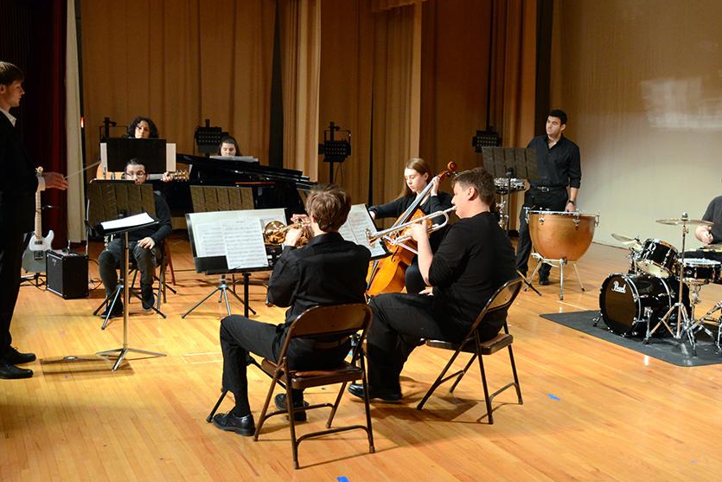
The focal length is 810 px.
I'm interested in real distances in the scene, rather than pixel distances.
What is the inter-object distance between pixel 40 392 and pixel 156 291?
274 centimetres

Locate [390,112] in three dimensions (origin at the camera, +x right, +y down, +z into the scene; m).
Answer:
(0.45, -1.95, 12.37)

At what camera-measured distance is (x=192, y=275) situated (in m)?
8.16

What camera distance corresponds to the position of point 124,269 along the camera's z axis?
485 cm

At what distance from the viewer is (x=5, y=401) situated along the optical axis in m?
4.24

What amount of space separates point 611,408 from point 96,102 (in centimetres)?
834

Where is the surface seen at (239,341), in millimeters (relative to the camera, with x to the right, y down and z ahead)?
(-560, 464, 3768)

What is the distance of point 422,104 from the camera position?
13.1m

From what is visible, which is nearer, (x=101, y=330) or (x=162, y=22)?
(x=101, y=330)

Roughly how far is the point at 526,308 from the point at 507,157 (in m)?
1.60

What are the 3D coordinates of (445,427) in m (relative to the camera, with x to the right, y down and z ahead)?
(0.42, 0.93, 4.07)

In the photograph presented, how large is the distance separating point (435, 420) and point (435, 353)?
1.31 meters

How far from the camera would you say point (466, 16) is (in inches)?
515

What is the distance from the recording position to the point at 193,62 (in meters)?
11.3

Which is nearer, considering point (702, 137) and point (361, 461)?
point (361, 461)

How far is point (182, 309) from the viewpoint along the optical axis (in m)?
6.55

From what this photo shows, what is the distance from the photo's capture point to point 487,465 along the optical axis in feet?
11.8

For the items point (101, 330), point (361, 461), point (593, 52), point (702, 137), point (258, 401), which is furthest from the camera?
point (593, 52)

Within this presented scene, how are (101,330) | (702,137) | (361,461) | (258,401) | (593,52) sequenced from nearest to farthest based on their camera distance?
(361,461) → (258,401) → (101,330) → (702,137) → (593,52)

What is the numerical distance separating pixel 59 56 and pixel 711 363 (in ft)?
24.9

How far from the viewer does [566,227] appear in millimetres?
7049

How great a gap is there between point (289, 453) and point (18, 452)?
118cm

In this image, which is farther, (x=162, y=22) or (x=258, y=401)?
(x=162, y=22)
